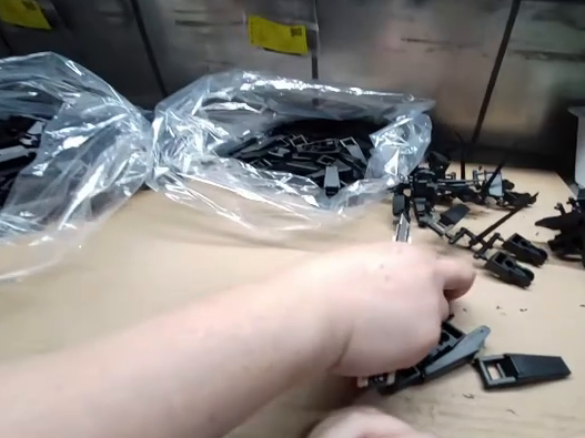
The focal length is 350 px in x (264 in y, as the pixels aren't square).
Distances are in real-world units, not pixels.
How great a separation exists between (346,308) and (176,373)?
7.2cm

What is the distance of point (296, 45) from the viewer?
0.462 metres

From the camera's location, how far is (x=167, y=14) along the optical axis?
1.754 ft

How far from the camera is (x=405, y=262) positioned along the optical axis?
7.39 inches

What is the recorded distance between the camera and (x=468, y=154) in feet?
1.764

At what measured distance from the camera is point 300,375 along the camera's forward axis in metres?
0.153

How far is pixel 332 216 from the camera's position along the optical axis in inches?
12.71

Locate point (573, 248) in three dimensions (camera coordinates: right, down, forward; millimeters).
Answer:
(259, 40, 286)

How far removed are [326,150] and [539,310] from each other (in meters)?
0.311

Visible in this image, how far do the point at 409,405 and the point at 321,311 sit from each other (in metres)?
0.109

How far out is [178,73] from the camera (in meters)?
0.604

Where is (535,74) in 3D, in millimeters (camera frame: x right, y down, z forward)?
(561, -447, 677)

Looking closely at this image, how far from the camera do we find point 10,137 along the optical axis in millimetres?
492

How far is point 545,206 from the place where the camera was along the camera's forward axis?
34.9cm

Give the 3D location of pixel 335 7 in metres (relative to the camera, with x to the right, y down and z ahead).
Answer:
(0.054, -0.379, 0.437)
